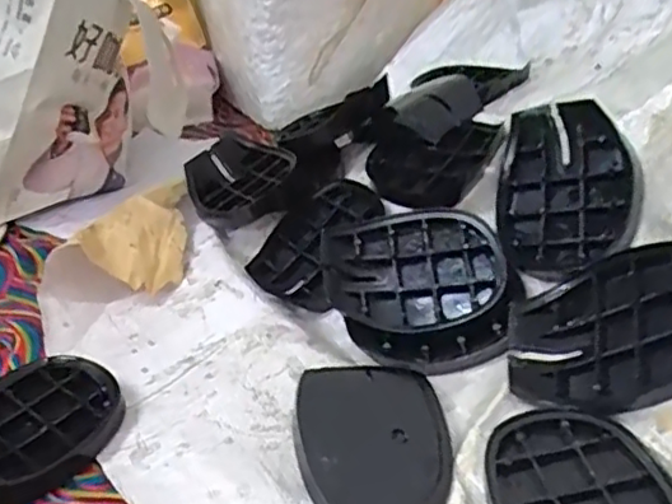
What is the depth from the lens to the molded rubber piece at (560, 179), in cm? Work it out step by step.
Opposite edges: (559, 102), (559, 281)
Actual span across the view ≈ 11.8 cm
Span in pixels = 281 − 102 = 179 px
Focal length ≈ 720 px
Depth = focal length × actual span ÷ span in pixels = 720 × 11.8 ÷ 179 = 47.5 cm
